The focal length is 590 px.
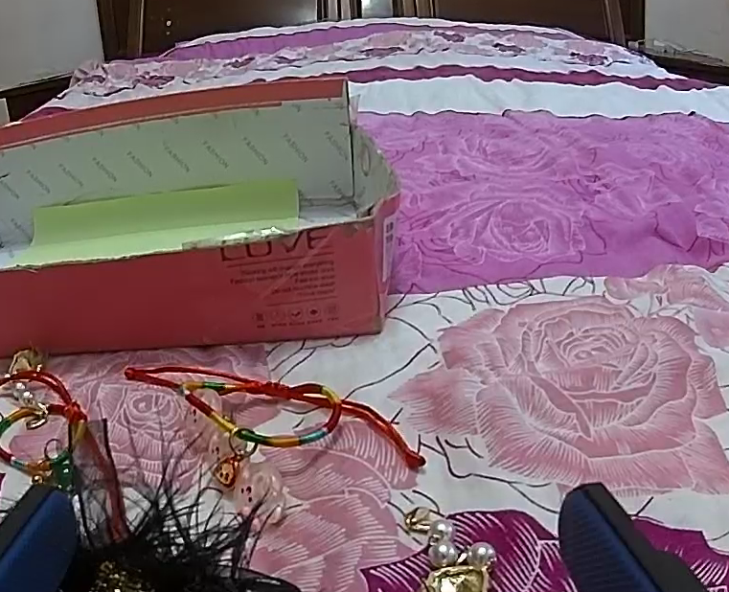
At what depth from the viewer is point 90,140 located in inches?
13.76

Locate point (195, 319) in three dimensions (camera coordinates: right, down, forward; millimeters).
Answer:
(-70, 10, 239)

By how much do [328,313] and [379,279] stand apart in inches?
1.03

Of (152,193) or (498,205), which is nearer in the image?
(498,205)

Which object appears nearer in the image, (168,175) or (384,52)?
(168,175)

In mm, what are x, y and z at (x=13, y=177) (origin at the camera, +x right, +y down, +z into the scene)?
(-245, -87, 356)

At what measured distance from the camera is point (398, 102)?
28.21 inches

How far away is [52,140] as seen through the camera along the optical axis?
13.62 inches

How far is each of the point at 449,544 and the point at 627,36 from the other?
2269 mm

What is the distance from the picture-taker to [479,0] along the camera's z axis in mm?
1797

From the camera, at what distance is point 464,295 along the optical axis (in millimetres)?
274

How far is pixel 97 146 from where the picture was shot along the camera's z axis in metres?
0.353

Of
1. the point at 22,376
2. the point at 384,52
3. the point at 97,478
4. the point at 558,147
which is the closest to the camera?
the point at 97,478

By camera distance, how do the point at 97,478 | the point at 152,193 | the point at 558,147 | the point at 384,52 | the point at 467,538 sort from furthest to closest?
the point at 384,52, the point at 558,147, the point at 152,193, the point at 97,478, the point at 467,538

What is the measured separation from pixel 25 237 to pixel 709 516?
438mm

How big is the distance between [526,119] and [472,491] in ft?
1.707

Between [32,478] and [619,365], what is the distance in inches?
8.68

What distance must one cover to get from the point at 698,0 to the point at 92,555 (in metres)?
2.578

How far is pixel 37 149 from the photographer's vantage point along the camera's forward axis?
348mm

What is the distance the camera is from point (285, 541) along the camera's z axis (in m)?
0.153

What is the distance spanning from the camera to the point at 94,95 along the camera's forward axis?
1207 mm

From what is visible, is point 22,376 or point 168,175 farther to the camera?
point 168,175

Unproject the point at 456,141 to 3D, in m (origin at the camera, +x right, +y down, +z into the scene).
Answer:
(0.081, -0.135, 0.498)
